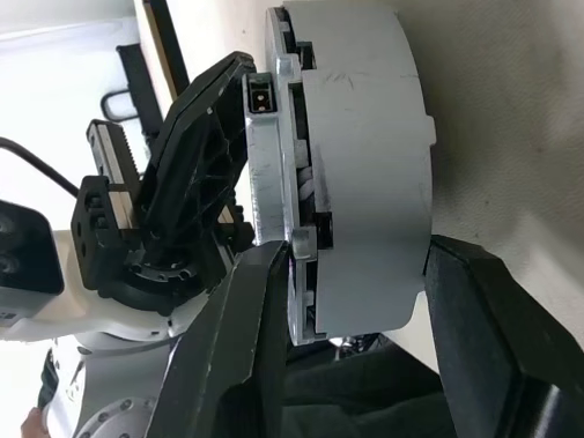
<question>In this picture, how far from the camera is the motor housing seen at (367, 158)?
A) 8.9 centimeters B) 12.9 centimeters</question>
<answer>A</answer>
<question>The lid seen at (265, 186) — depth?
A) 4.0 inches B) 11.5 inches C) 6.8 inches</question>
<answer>A</answer>
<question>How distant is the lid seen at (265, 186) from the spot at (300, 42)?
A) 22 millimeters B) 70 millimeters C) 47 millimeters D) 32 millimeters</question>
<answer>D</answer>
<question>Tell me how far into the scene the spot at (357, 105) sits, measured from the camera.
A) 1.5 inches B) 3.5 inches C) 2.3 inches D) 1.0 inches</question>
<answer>B</answer>
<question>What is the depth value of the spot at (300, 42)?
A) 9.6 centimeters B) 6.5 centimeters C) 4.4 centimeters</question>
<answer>A</answer>
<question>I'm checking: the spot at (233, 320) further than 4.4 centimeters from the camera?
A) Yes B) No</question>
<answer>A</answer>
